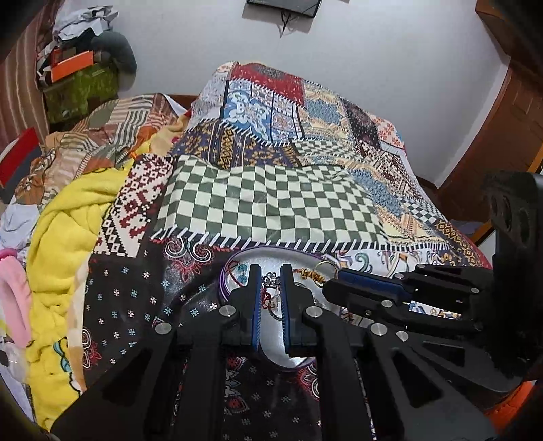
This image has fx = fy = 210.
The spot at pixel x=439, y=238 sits 26.3 cm from the camera.
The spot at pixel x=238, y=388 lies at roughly 11.3 cm from the camera.
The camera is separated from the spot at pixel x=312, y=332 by 7.0 cm.
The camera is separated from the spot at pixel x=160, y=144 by 36.2 cm.
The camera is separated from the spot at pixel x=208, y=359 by 5.2 cm.
